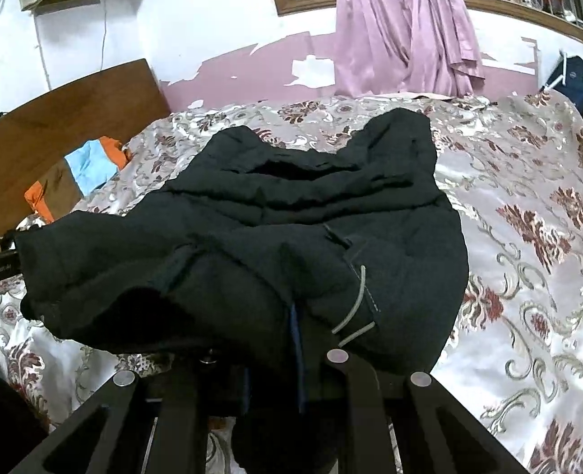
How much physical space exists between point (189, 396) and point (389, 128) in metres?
0.532

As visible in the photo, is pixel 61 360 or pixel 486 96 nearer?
pixel 61 360

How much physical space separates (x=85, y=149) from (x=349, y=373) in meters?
1.435

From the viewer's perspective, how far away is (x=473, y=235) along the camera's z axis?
0.316 meters

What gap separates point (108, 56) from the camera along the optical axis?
3.652 feet

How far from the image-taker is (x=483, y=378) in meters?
0.184

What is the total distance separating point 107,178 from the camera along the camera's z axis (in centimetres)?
98.3

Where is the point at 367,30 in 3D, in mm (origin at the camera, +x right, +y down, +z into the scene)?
(367, -917, 965)

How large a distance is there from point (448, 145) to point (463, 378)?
47.8 centimetres

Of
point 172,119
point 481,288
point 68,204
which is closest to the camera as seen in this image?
point 481,288

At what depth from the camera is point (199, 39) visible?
1233 mm

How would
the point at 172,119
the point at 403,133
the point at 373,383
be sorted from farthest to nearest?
the point at 172,119 > the point at 403,133 > the point at 373,383

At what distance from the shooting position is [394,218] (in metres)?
0.349

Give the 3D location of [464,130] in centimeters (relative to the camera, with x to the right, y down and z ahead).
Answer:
(56.3, -33.4, 72.3)

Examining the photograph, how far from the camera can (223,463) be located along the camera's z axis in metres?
0.180

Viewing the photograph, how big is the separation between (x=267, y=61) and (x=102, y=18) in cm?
110.3

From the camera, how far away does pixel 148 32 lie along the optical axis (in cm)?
125.4

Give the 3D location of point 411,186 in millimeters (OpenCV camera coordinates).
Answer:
(163, -67, 349)

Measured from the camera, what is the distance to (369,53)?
1.040 m

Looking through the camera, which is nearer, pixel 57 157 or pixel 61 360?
pixel 61 360

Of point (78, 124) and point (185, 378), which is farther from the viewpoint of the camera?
point (78, 124)

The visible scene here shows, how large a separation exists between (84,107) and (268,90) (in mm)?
993

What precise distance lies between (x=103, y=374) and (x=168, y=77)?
1.739 metres
